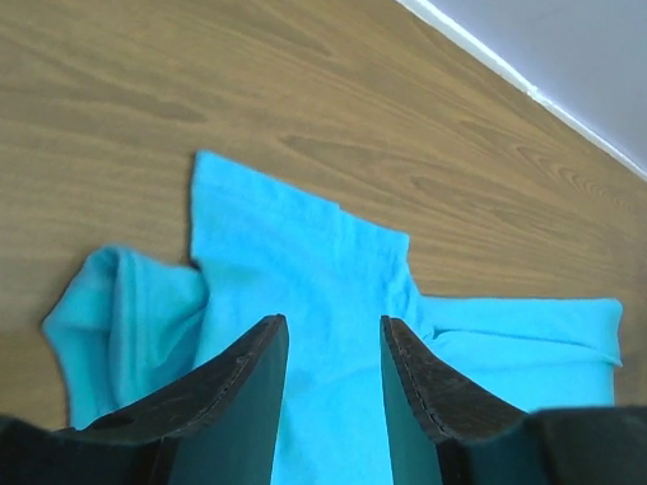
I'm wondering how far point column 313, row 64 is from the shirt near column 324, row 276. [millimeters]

143

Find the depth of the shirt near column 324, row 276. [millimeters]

308

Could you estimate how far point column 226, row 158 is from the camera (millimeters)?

283

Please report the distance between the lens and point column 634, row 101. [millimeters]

569

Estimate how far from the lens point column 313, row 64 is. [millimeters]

338

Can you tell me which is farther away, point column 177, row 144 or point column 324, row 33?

point column 324, row 33

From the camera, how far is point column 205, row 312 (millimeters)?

244

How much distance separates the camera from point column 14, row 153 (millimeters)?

223

